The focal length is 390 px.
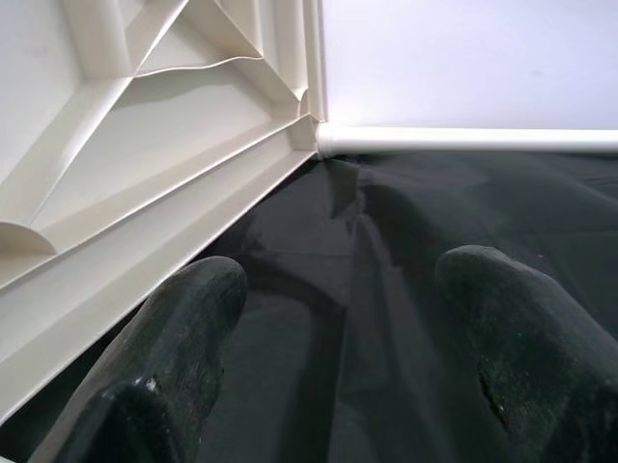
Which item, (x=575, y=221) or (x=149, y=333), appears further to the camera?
(x=575, y=221)

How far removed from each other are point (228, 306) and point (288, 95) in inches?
14.62

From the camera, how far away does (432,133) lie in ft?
1.56

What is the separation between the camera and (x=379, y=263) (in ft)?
0.87

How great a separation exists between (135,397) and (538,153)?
20.25 inches

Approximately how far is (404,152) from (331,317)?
0.32 m

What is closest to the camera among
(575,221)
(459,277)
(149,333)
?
(149,333)

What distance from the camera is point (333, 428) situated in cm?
15.7

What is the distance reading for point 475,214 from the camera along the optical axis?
32.2cm

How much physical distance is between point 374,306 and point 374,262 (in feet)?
0.16

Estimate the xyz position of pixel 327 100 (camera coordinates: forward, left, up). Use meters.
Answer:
(0.541, -0.026, 0.174)

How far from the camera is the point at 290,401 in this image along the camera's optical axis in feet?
0.56

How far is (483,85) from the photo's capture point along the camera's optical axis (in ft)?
1.68

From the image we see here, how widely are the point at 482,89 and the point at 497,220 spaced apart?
10.96 inches

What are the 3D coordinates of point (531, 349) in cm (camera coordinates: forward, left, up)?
(6.7, -3.8, -2.1)

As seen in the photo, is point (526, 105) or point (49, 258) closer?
point (49, 258)

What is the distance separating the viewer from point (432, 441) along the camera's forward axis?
5.77 inches

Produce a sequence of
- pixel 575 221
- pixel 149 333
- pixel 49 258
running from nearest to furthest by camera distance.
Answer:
pixel 149 333
pixel 49 258
pixel 575 221

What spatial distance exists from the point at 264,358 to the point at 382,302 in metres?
0.08

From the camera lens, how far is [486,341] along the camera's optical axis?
8.2 centimetres

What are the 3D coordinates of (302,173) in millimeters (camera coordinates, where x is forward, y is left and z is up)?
(462, 8, 63)

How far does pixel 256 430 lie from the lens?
0.16m

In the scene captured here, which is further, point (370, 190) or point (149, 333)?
point (370, 190)
